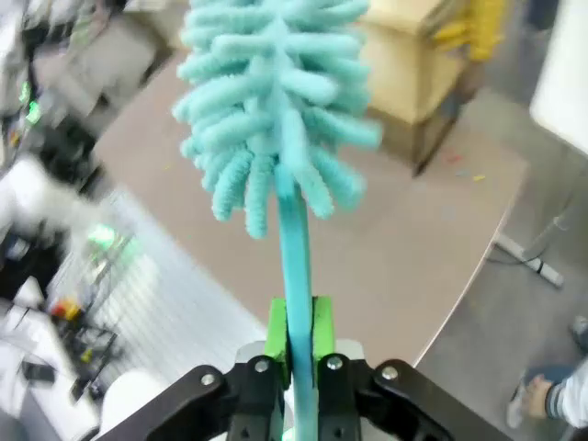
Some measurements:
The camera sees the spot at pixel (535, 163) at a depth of 1.377 m.
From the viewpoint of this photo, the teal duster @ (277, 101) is 0.093 m away.
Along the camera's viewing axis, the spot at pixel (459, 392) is 1.104 m out.
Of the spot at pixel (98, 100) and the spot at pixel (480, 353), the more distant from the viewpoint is the spot at pixel (98, 100).
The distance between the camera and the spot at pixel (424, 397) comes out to 0.079 m.
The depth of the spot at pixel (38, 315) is 0.861 m.
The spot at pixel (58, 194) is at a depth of 0.795 m.
